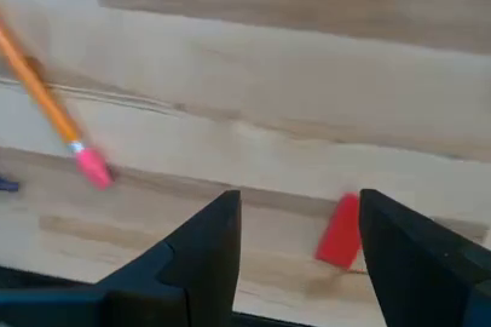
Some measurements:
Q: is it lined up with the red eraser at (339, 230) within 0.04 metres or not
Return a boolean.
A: false
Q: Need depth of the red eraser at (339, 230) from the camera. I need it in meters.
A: Somewhere near 0.224 metres.
